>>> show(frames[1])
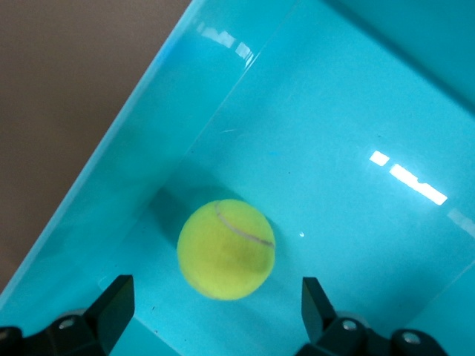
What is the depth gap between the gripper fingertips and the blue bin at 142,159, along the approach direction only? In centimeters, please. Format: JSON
{"estimate_cm": 1.4}

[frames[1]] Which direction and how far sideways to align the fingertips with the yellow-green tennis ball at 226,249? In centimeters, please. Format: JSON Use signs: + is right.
{"right_cm": 0.3}

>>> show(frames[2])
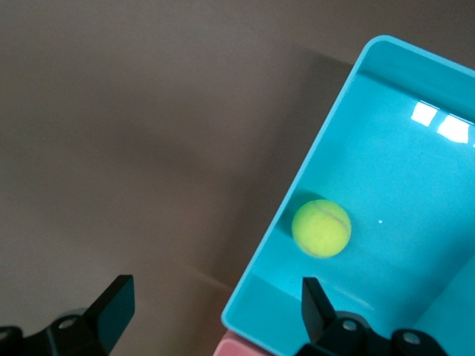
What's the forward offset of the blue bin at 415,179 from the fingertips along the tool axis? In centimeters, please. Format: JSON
{"estimate_cm": 16.2}

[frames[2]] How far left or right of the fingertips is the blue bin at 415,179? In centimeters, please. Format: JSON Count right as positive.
{"right_cm": 21.2}

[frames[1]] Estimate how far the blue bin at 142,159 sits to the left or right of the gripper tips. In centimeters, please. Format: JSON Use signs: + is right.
{"right_cm": -4.6}

